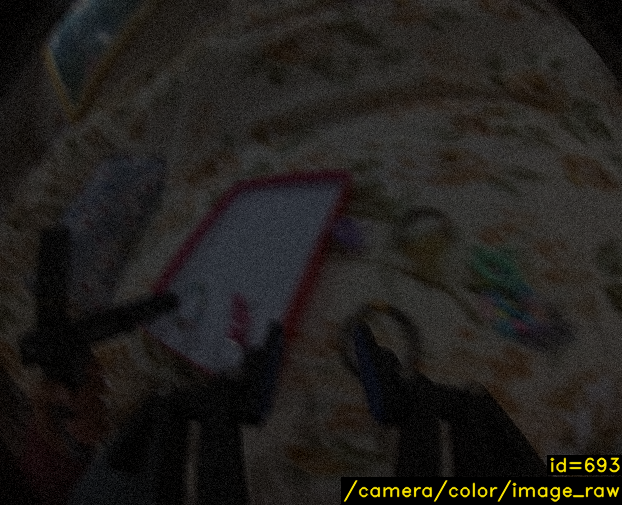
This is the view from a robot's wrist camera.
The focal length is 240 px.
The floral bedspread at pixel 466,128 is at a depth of 31.4 cm.
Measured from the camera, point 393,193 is 27.9 cm away.
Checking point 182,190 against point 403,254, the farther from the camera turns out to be point 182,190.
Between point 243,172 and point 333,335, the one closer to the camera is point 333,335.
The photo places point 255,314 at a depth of 23.0 cm.
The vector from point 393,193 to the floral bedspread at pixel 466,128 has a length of 23.8 cm.
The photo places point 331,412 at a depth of 14.0 cm.
